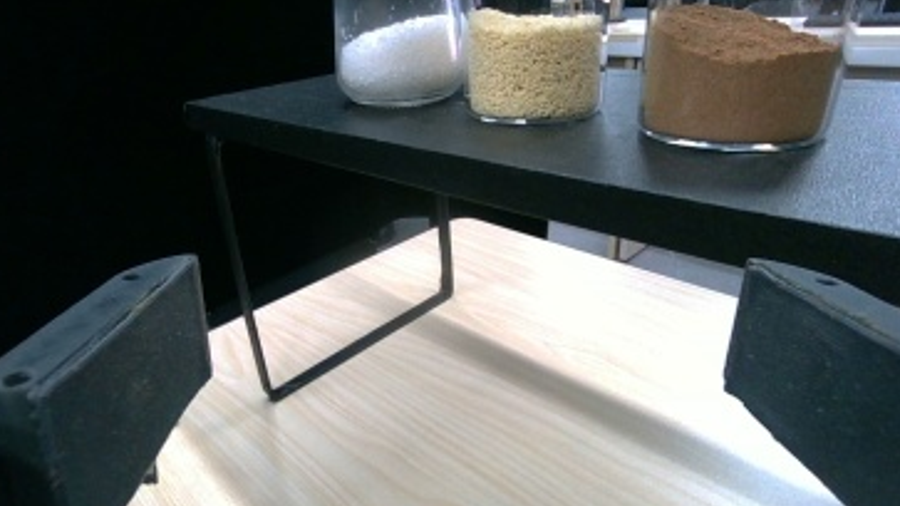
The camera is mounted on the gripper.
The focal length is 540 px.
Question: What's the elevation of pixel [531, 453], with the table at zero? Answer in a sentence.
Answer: It's 0.0 centimetres up.

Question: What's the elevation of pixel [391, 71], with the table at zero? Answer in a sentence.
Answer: Its height is 23.7 centimetres.

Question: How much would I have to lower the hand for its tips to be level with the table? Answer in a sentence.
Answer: The tips are 21.6 centimetres up.

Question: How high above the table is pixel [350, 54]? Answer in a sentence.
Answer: Its height is 24.5 centimetres.

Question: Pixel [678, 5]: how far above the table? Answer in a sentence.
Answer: Its height is 26.0 centimetres.

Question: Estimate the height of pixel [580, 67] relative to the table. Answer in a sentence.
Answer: Its height is 23.9 centimetres.

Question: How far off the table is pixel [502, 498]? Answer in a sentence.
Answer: It's 0.0 centimetres up.

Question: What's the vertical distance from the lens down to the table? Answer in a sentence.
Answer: The camera is at 26.8 centimetres.

